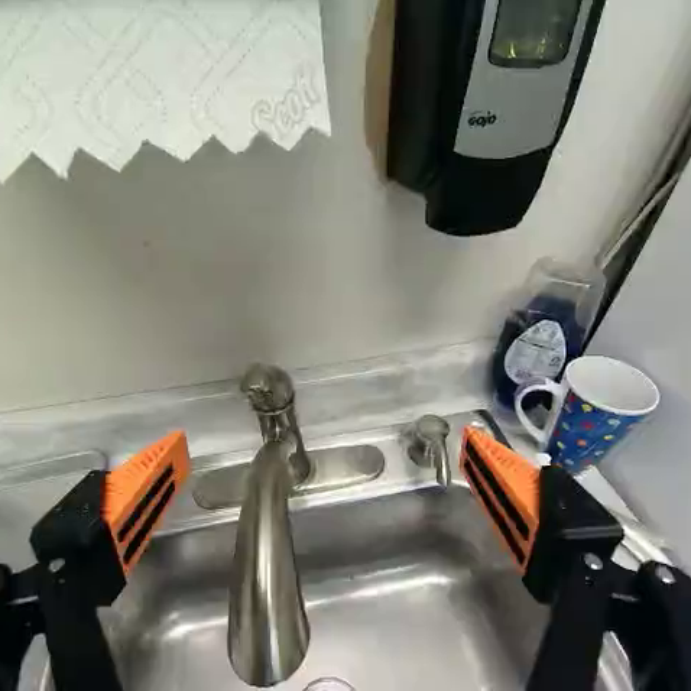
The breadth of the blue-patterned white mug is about 95mm.
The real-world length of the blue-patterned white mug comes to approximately 135mm.
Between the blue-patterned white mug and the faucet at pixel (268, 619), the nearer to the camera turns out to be the faucet.
